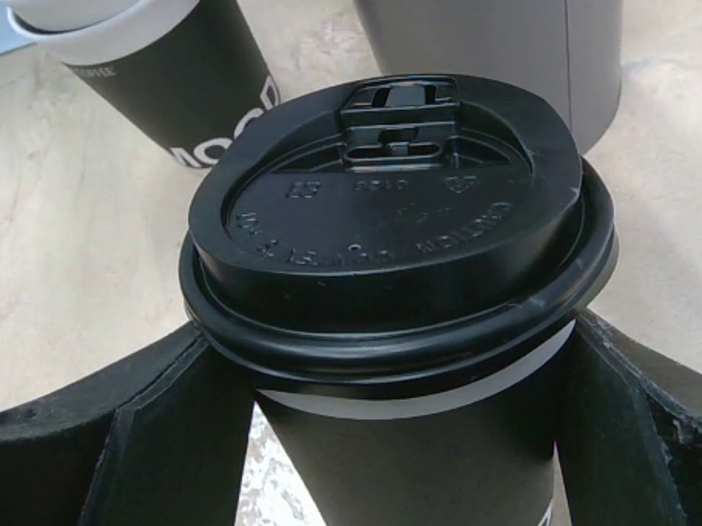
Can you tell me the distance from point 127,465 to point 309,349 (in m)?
0.029

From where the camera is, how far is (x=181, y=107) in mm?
268

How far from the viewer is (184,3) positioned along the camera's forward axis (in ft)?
0.767

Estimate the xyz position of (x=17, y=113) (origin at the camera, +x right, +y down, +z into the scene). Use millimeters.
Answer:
(-219, -99, 415)

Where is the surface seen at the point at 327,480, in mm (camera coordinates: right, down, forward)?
(-4, 44, 125)

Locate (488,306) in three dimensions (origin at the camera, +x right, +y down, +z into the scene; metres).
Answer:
(0.021, 0.007, 0.093)

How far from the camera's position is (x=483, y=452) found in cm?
11.3

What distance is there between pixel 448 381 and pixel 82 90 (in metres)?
0.384

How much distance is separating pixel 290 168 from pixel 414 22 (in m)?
0.092

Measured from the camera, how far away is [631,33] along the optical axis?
27.8 cm

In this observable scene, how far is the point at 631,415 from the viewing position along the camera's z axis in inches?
3.28

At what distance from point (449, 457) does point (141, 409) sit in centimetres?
5.6

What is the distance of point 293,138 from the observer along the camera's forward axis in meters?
0.134

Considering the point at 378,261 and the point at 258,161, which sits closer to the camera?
the point at 378,261

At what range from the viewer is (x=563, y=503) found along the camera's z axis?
0.650ft

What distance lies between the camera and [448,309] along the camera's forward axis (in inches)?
3.60

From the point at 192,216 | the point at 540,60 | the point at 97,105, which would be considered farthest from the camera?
the point at 97,105

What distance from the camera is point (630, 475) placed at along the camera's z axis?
0.085m

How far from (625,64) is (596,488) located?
23.3cm

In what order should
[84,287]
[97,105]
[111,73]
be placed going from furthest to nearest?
[97,105] → [84,287] → [111,73]

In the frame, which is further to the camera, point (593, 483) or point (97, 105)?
point (97, 105)

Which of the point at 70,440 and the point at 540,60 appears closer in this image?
the point at 70,440

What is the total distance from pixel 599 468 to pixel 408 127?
78mm
